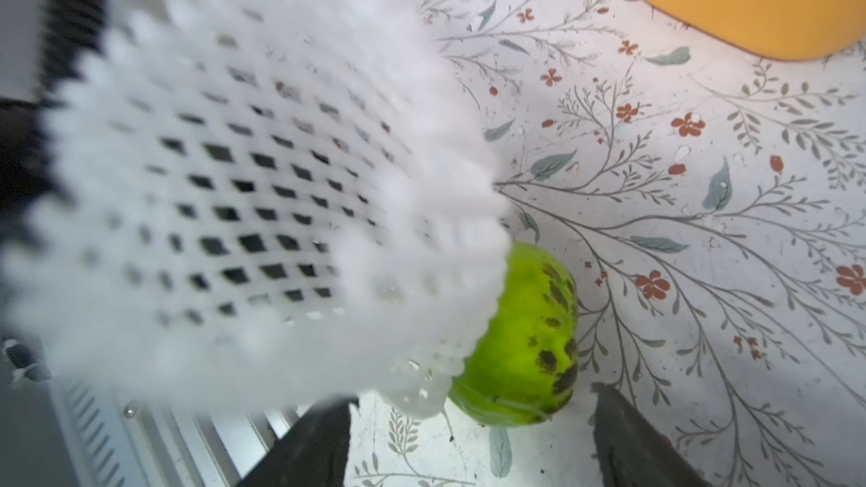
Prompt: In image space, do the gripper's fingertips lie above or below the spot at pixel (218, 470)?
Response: above

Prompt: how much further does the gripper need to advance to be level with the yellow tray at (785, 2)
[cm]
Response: 13.9

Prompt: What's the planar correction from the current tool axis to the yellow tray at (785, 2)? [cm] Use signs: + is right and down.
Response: 15.9, -10.3

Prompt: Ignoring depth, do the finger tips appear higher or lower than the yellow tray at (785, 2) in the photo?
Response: lower

